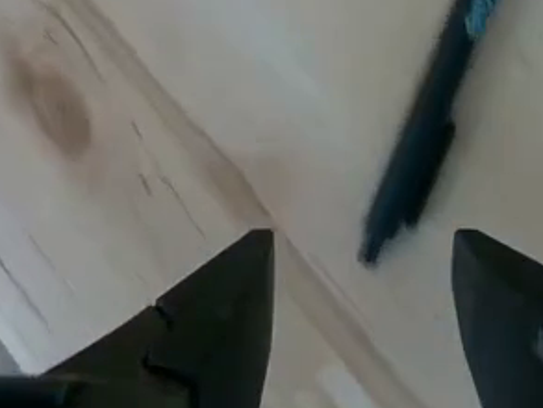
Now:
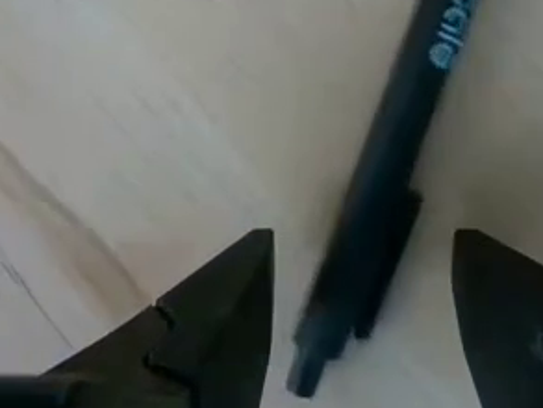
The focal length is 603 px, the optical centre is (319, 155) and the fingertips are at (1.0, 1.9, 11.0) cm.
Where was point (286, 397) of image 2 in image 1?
[354, 268]
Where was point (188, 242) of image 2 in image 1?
[289, 159]
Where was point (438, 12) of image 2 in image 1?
out of view
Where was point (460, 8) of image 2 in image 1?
out of view
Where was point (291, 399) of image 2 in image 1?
[358, 270]
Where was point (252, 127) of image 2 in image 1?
[337, 77]
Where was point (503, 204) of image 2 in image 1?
[517, 138]
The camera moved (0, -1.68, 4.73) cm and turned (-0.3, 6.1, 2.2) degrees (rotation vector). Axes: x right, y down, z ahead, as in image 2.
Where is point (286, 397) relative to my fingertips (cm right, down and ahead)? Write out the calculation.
In image 1: (354, 268)
Lens distortion: small
With the camera's turn undone = (354, 268) rotated by (0.3, -6.1, -2.2) degrees = (294, 264)
Disparity in y = 264 - 397 = -133 px
Pixels from centre = 264 - 155 = 109 px
Depth = (focal length * move down - pixels from centre * move ahead) / disparity = (603 * (-1.68) - 109 * 4.73) / (-133) = (-1013.04 - 515.57) / (-133) = -1528.61 / (-133) = 11.5 cm
Right of the camera = (x - centre x) * depth / focal length = (286 - 319) * 11.5 / 603 = -0.6 cm
Down from the camera = (y - centre y) * depth / focal length = (397 - 155) * 11.5 / 603 = 4.6 cm
Offset = (right, down, depth) - fingertips = (-0.6, 4.6, 11.5) - (1.0, 1.9, 11.0) = (-1.6, 2.7, 0.5) cm
Between the fingers? no
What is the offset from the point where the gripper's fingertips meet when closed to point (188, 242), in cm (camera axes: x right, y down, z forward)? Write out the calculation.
In image 1: (289, 159)
Lens distortion: small
With the camera's turn undone = (289, 159) rotated by (0.3, -6.1, -2.2) degrees = (224, 158)
Disparity in y = 158 - 242 = -84 px
Pixels from centre = 158 - 155 = 3 px
Depth = (focal length * move down - pixels from centre * move ahead) / disparity = (603 * (-1.68) - 3 * 4.73) / (-84) = (-1013.04 - 14.19) / (-84) = -1027.23 / (-84) = 12.2 cm
Right of the camera = (x - centre x) * depth / focal length = (188 - 319) * 12.2 / 603 = -2.7 cm
Down from the camera = (y - centre y) * depth / focal length = (242 - 155) * 12.2 / 603 = 1.8 cm
Offset = (right, down, depth) - fingertips = (-2.7, 1.8, 12.2) - (1.0, 1.9, 11.0) = (-3.7, -0.1, 1.2) cm
Between the fingers? maybe
